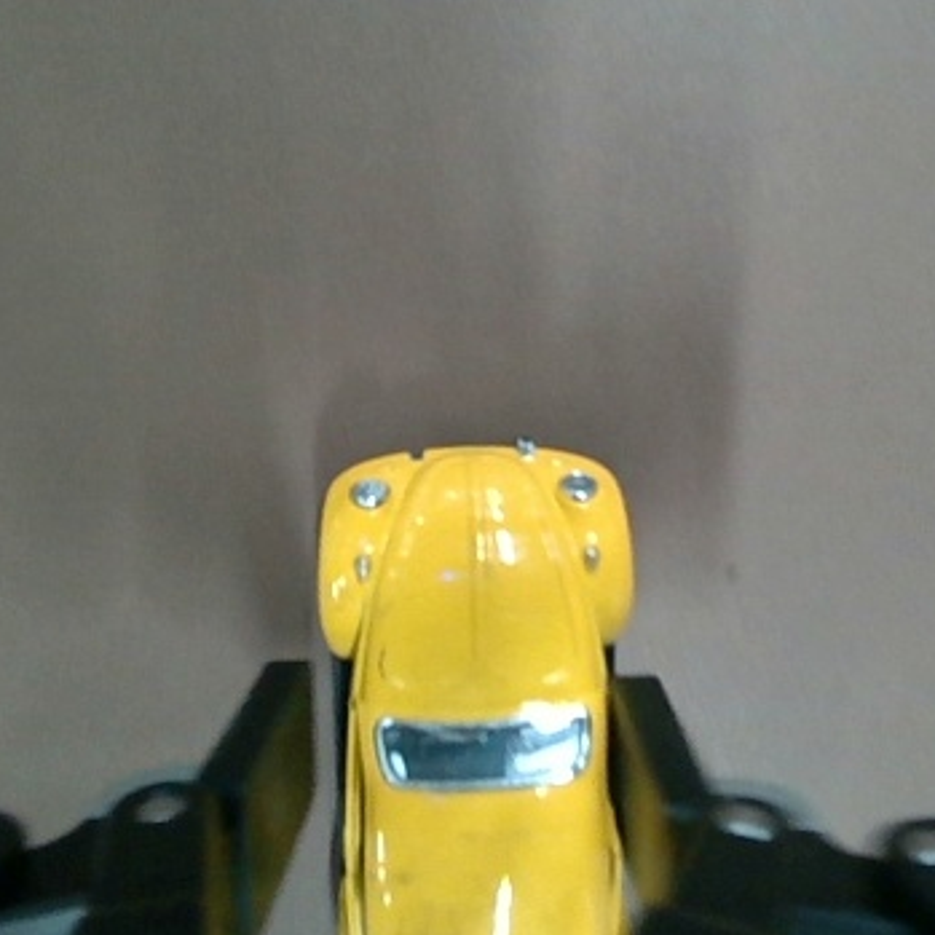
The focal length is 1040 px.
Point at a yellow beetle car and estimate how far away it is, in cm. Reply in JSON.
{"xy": [472, 566], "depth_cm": 13.7}
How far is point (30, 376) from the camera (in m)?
0.164
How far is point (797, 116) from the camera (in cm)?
16.7
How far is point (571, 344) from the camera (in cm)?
16.8
